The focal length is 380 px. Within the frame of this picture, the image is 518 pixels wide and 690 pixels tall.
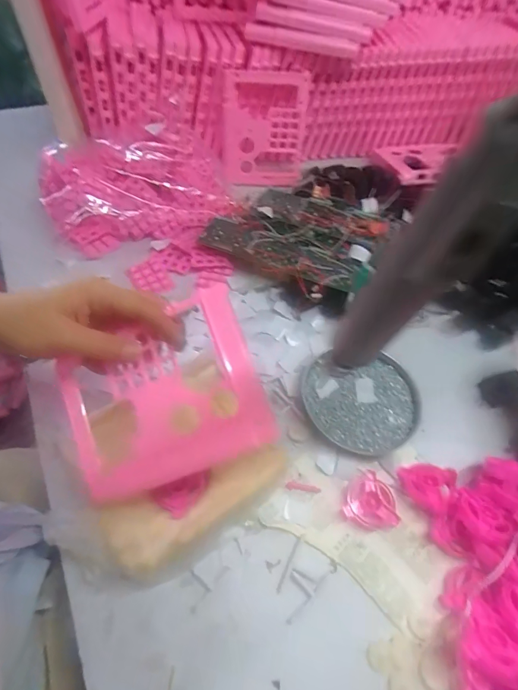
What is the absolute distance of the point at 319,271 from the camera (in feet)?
1.674

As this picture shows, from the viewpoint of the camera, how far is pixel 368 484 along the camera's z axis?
39.0 cm

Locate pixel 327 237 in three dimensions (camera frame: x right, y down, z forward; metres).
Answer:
(0.098, -0.154, 0.545)

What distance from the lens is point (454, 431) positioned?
18.92 inches

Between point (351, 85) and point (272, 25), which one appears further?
point (351, 85)

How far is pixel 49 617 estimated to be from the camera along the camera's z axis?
13.22 inches

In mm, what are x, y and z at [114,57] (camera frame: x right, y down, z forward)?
(-195, -388, 516)

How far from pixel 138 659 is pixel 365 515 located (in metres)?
0.231

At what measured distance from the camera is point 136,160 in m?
0.537

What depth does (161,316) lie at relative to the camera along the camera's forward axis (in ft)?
0.964

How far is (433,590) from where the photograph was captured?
0.355m

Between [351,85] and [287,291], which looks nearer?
[287,291]

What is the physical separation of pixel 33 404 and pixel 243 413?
0.263 meters

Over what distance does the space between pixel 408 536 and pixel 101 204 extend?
0.532m

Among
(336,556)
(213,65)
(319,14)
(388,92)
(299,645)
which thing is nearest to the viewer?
(299,645)

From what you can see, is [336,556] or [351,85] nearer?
[336,556]

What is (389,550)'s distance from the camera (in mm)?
369

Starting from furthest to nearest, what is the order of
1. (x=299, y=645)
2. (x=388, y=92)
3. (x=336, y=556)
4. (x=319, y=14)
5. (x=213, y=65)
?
(x=388, y=92) → (x=213, y=65) → (x=319, y=14) → (x=336, y=556) → (x=299, y=645)

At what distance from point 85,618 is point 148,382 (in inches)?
7.98

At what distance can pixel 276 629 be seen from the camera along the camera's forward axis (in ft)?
1.078

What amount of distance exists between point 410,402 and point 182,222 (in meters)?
0.392

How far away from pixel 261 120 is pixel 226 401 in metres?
0.505

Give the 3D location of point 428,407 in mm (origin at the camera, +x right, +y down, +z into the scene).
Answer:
(221, 82, 499)
